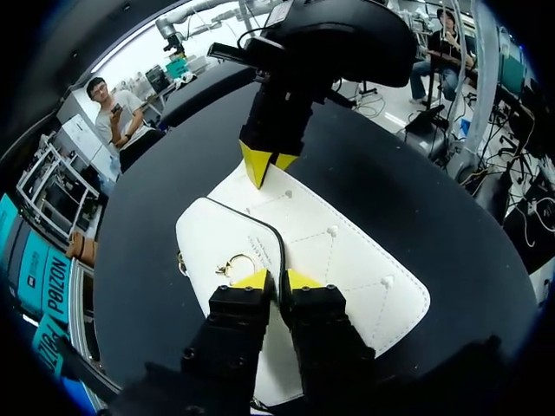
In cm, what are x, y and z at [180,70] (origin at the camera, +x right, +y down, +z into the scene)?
(-223.9, -314.9, 295.2)

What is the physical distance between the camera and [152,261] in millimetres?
222

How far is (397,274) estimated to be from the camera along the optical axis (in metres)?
0.079

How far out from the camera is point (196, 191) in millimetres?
271

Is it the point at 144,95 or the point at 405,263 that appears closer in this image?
the point at 405,263

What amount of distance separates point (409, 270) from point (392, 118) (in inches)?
73.64

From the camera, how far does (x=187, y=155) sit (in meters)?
0.355

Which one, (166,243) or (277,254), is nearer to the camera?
(277,254)

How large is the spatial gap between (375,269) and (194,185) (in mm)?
284

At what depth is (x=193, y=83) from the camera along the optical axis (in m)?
1.139

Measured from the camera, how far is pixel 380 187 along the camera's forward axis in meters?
0.180

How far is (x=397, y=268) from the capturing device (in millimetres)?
81

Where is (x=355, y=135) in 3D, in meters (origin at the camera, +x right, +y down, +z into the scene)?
(0.113, -0.102, 0.236)

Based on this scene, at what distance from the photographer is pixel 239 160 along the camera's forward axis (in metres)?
0.279

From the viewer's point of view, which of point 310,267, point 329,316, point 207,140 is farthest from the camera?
point 207,140

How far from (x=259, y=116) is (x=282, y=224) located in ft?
0.261

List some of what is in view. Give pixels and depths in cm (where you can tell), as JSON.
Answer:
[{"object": "bag", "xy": [204, 243], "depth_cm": 14.4}, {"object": "ring clasp", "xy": [236, 264]}, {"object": "desk", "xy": [146, 198], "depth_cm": 32.4}]

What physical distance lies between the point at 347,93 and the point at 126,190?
1925 mm
